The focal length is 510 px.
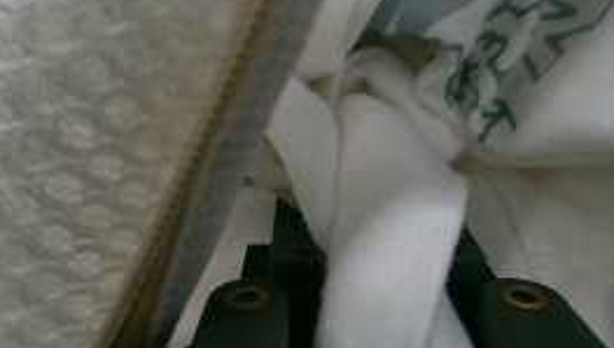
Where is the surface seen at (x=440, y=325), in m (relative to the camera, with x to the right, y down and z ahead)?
(0.018, 0.021, 0.069)

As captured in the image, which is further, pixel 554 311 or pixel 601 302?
pixel 601 302

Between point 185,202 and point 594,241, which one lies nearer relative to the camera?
point 185,202

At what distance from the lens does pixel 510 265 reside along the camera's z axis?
11.2 centimetres

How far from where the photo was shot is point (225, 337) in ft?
0.213

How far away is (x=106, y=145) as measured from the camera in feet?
0.236

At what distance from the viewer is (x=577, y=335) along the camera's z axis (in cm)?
6.3

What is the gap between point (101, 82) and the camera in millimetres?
69

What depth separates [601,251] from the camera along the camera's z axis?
4.26 inches

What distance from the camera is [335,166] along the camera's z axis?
0.089m

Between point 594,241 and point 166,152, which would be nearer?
point 166,152

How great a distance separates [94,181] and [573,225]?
0.098 metres

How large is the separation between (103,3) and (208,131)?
2.1 centimetres

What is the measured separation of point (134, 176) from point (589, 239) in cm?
9.5

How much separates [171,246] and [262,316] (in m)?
0.017

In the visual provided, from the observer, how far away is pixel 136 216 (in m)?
0.075

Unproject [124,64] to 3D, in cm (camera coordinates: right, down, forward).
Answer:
(-2.4, -1.5, 6.8)

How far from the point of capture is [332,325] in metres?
0.072

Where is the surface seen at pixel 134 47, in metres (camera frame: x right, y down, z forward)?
(-0.023, -0.017, 0.067)

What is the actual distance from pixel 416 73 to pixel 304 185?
40mm

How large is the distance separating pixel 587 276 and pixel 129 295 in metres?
0.094
